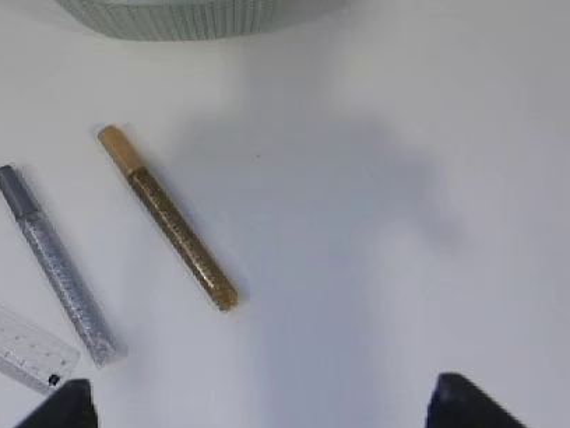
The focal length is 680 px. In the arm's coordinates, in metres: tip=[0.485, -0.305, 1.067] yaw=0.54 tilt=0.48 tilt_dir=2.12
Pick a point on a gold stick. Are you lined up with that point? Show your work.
Gold stick: pixel (168, 218)
Where the gripper would land: (253, 320)
Offset right in the picture ~ -0.048 m
Offset up in the picture ~ 0.059 m
Picture right, in the arm's axes = (cos(yaw), sin(yaw)) = (cos(0.54), sin(0.54)) = (0.858, 0.514)
Picture up, in the arm's axes = (-sin(yaw), cos(yaw)) = (-0.514, 0.858)
Move = offset right * picture right + offset up * picture up = -0.048 * (0.858, 0.514) + 0.059 * (-0.514, 0.858) = (-0.072, 0.026) m
Target = tip + move = (0.485, -0.305) + (-0.072, 0.026) = (0.413, -0.279) m
Distance to move = sqrt((-0.072)**2 + 0.026**2) = 0.077 m
Lined up (within 0.02 m)? 0.077 >= 0.02, so no
